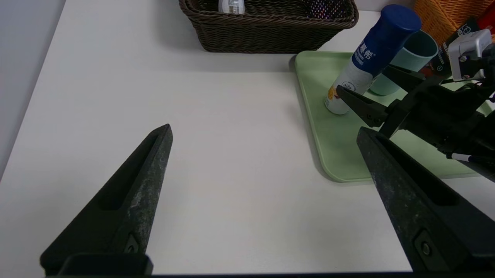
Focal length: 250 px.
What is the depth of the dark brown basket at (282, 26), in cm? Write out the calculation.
Actual size ~ 26.2 cm
Opposite edges: (193, 26), (353, 26)
Apparent size = 353 - 193 = 160 px
Distance = focal length * actual size / apparent size = 250 * 26.2 / 160 = 40.9 cm
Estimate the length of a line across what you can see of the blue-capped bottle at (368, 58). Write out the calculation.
Actual size ~ 4.5 cm
Opposite edges: (357, 48), (382, 70)
Apparent size = sqrt((382 - 357)**2 + (70 - 48)**2) = 33 px
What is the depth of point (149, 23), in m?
0.481
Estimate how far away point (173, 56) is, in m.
0.448
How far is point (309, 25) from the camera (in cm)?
39.6
